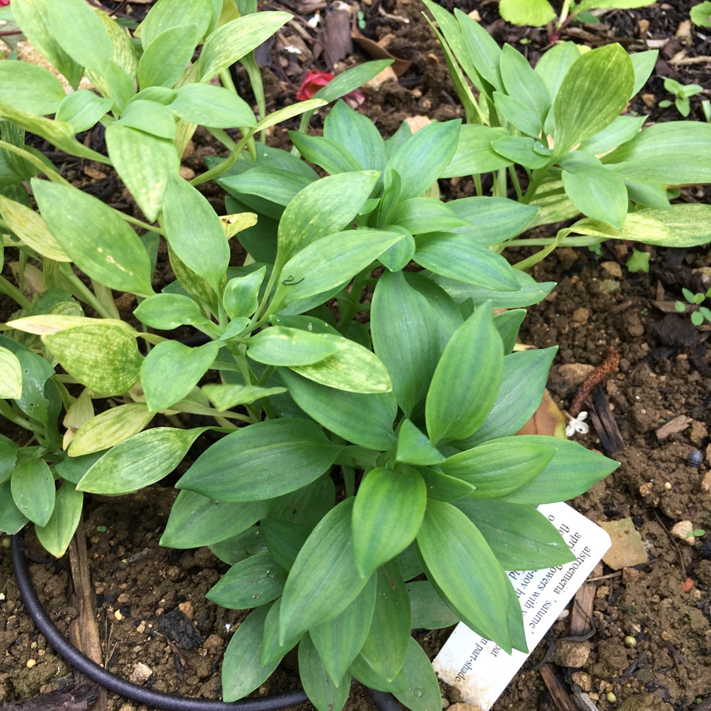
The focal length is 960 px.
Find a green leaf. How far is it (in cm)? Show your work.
Location: (261, 461)
Endpoints: (176, 484), (339, 446)
Size in pixels = √((339 − 176)² + (484 − 446)²) = 167 px
Physical size ≈ 6.8 cm
Depth = focal length × physical size ÷ size in pixels = 960 × 6.8 ÷ 167 = 39.1 cm
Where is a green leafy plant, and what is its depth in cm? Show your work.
Location: (681, 95)
Endpoints: (659, 101), (703, 89)
Size in pixels = √((703 − 659)² + (101 − 89)²) = 46 px
Physical size ≈ 3.2 cm
Depth = focal length × physical size ÷ size in pixels = 960 × 3.2 ÷ 46 = 66.8 cm
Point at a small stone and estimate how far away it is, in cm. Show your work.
Location: (624, 544)
Endpoints: (617, 521), (630, 567)
Size in pixels = √((630 − 617)² + (567 − 521)²) = 48 px
Physical size ≈ 2.5 cm
Depth = focal length × physical size ÷ size in pixels = 960 × 2.5 ÷ 48 = 50.0 cm
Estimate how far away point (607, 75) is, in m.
0.452
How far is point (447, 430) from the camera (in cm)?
38.6
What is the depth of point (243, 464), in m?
0.386
